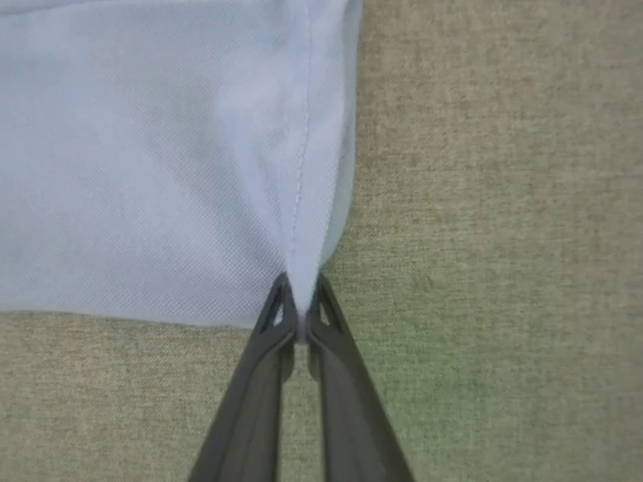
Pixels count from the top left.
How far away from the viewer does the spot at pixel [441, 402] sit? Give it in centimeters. Approximately 10.9 cm.
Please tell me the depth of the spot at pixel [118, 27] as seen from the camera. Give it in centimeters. Approximately 10.0 cm.
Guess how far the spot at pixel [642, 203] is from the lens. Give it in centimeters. Approximately 10.9 cm.
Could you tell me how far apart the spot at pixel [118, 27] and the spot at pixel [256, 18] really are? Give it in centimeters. Approximately 4.5 cm.
